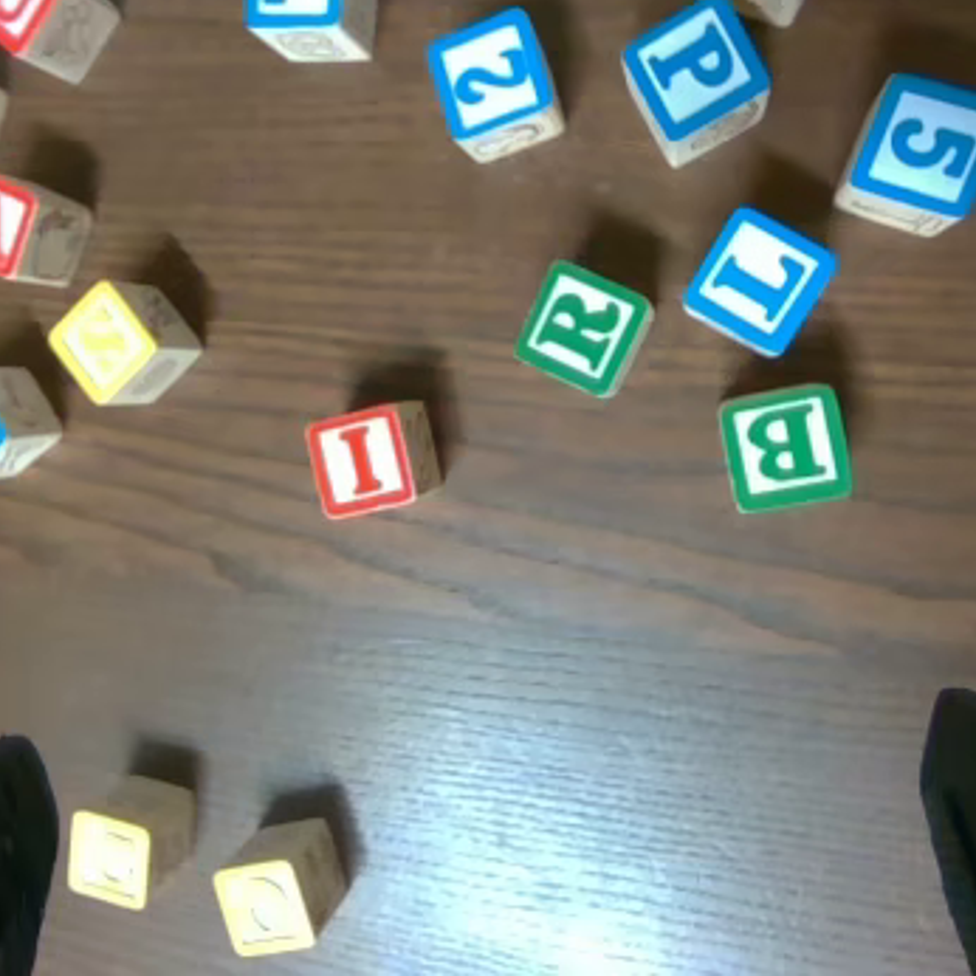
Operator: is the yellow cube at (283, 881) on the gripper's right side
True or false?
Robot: false
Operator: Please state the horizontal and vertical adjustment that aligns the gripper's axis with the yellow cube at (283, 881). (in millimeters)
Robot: Left 57 millimeters, down 173 millimeters.
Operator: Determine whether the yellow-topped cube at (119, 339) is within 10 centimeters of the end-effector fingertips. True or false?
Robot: false
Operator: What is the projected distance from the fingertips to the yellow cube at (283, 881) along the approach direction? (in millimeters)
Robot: Approximately 139 millimeters.
